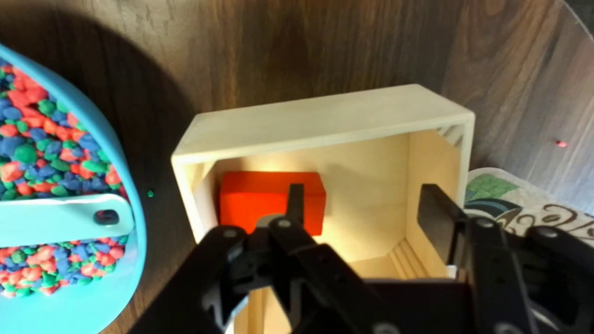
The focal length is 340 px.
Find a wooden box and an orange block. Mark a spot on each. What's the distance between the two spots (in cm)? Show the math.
Wooden box: at (320, 122), depth ≈ 15.1 cm
Orange block: at (260, 199), depth ≈ 18.2 cm
Difference in the image plane ≈ 4.8 cm
Depth difference = 18.2 − 15.1 = 3.1 cm
Distance = √(difference in the image plane² + depth difference²) = √(4.8² + 3.1²) = 5.7 cm
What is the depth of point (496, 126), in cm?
22.2
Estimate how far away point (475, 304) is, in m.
0.08
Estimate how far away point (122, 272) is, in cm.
17.4
